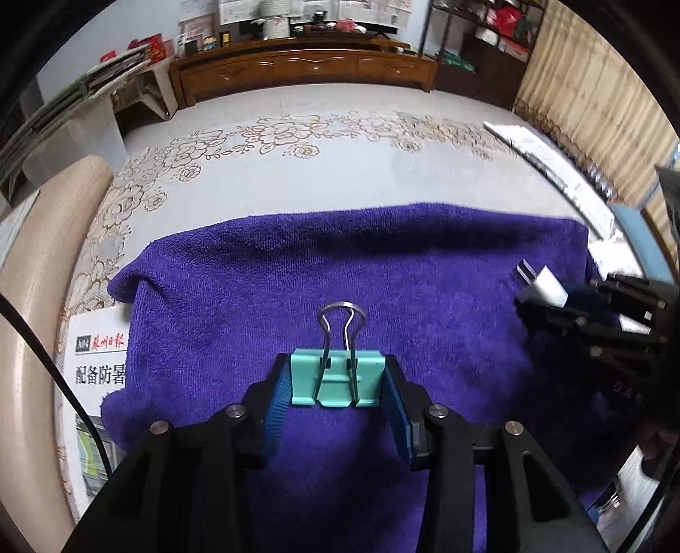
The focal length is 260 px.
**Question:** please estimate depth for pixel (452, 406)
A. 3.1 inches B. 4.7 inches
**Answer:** B.

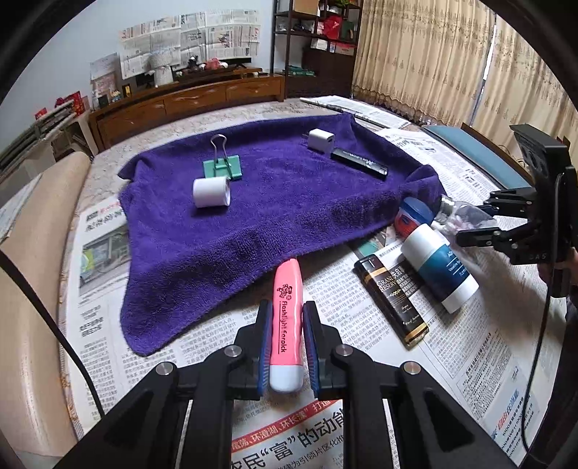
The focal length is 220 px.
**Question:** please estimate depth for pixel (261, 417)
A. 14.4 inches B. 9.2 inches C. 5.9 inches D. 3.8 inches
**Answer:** D.

